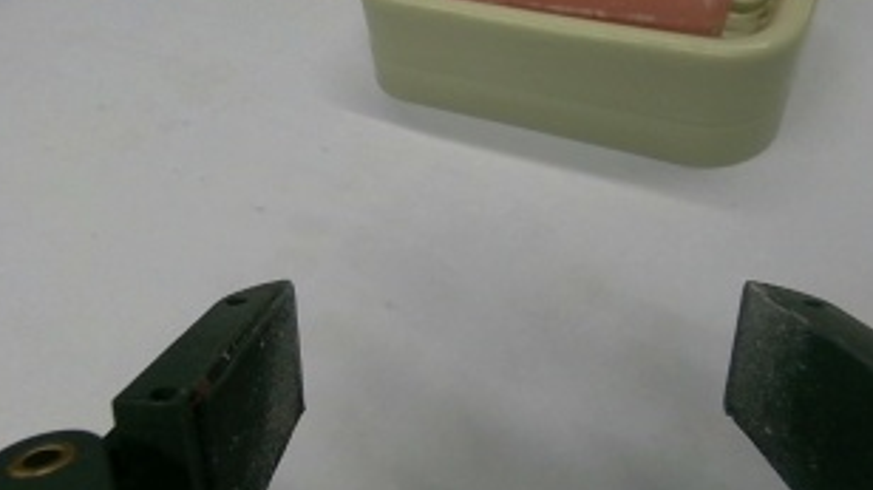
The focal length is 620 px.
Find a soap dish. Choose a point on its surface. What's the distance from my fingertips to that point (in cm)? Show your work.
Where the fingertips would meet: pixel (512, 333), depth ≈ 11.2 cm
Soap dish: pixel (667, 94), depth ≈ 15.0 cm
Ahead = object depth - fingertip depth = 15.0 - 11.2 = 3.8 cm
Right of the fingertips ≈ 4.1 cm
Down from the fingertips ≈ -5.6 cm
Distance = √(ahead² + right² + down²) = √(3.8² + 4.1² + (-5.6)²) = 7.9 cm
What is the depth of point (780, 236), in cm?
14.8
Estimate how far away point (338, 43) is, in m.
0.215
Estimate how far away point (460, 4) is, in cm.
16.1
